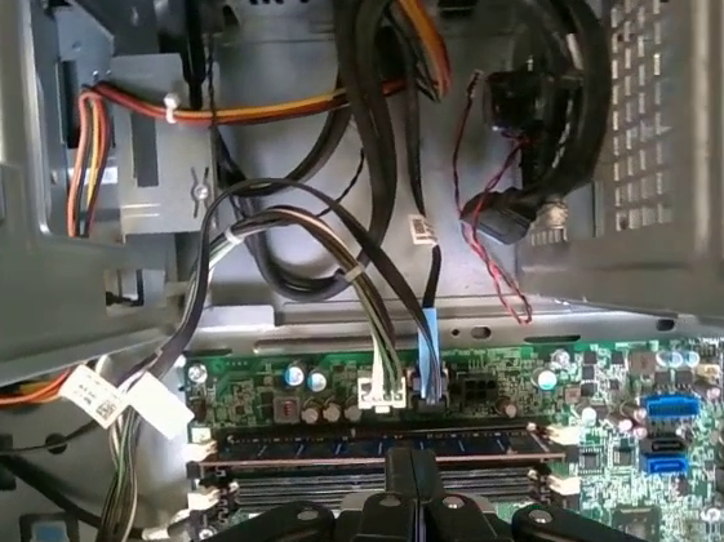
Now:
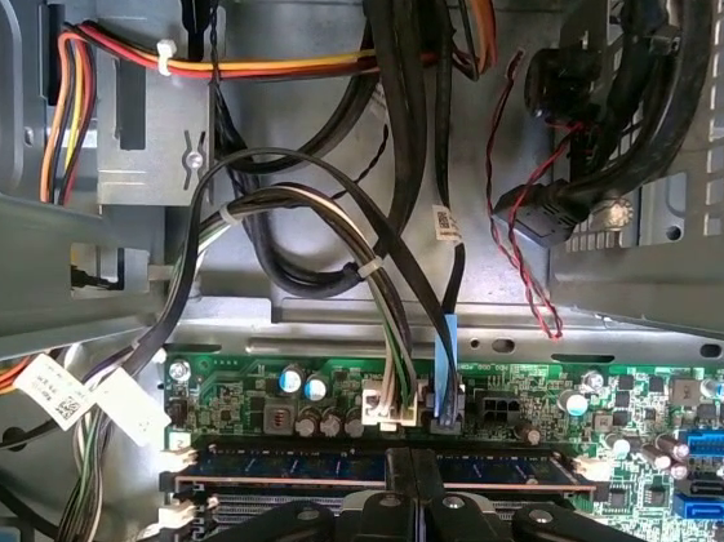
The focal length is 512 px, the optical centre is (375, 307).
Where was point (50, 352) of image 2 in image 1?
[88, 363]
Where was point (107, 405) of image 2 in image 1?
[138, 406]
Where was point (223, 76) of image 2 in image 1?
[221, 121]
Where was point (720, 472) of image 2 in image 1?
[679, 432]
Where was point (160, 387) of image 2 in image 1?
[181, 389]
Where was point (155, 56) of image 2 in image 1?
[163, 107]
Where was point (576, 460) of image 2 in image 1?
[549, 427]
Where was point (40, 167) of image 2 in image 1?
[66, 203]
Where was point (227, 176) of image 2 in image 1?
[229, 202]
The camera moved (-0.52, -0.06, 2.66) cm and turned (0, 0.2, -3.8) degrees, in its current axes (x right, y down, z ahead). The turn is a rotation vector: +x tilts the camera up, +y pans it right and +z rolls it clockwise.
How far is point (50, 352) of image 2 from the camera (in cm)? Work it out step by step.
Match in image 1: (88, 363)
Lens distortion: small
Corrected for the turn = (88, 363) rotated by (0, -0.2, 3.8) degrees = (83, 344)
Shift in x = 83 − 50 = 33 px
Pixels from centre = 83 − 375 = -292 px
Depth = (focal length × move right − pixels from centre × move ahead) / shift = (512 × (-0.52) − (-292) × 2.66) / 33 = (-266.24 − (-776.72)) / 33 = 510.48 / 33 = 15.5 cm
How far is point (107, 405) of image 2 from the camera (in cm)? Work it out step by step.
Match in image 1: (138, 406)
Lens distortion: small
Corrected for the turn = (138, 406) rotated by (0, -0.2, 3.8) degrees = (130, 390)
Shift in x = 130 − 107 = 23 px
Pixels from centre = 130 − 375 = -245 px
Depth = (focal length × move right − pixels from centre × move ahead) / shift = (512 × (-0.52) − (-245) × 2.66) / 23 = (-266.24 − (-651.7)) / 23 = 385.46 / 23 = 16.8 cm
